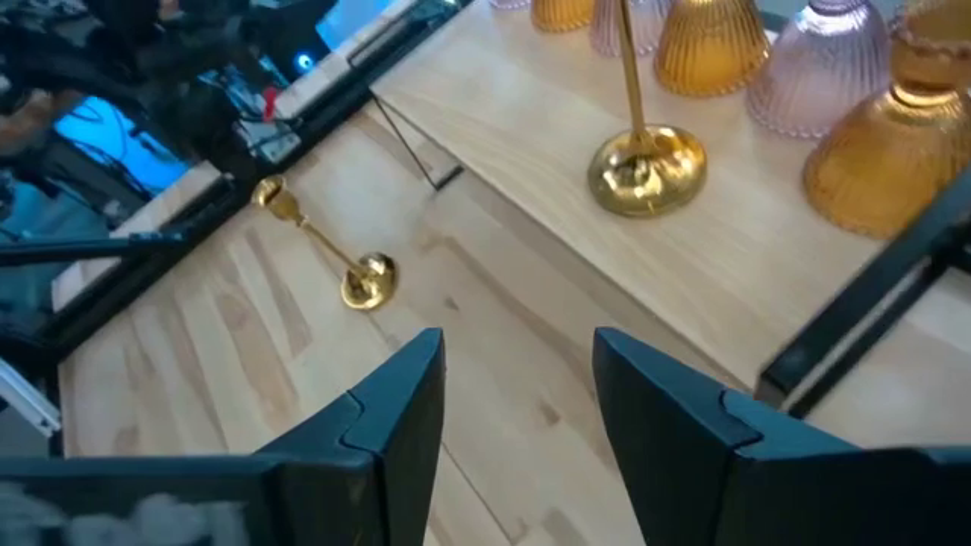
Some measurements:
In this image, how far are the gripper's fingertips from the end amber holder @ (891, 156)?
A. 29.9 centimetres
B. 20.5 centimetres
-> B
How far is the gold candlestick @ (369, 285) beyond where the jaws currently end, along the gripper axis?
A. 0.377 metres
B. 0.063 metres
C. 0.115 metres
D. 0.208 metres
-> A
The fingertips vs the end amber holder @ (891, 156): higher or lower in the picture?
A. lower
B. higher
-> A
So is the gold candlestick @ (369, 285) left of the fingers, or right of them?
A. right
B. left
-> B
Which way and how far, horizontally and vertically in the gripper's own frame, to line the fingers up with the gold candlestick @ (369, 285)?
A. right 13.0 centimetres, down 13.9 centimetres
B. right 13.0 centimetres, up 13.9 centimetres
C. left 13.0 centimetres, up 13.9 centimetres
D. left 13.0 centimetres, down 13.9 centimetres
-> D
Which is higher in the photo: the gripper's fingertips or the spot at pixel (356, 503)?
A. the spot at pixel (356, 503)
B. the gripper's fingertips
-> B
